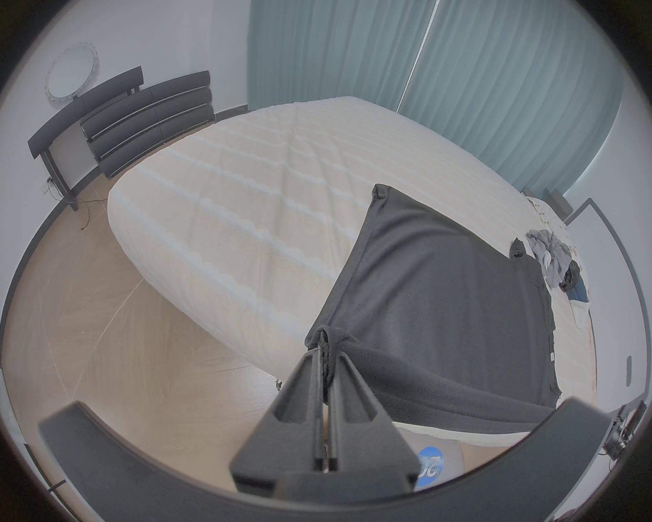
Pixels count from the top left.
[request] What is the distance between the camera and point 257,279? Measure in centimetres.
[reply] approx. 19.6 cm
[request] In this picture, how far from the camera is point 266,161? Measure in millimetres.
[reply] approx. 320 mm
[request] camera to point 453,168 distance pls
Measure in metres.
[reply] approx. 0.548 m
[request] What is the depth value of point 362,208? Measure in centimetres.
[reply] approx. 29.6 cm
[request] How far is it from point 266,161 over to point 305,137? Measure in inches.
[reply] approx. 6.6 in
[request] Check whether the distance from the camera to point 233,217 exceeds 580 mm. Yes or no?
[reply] no
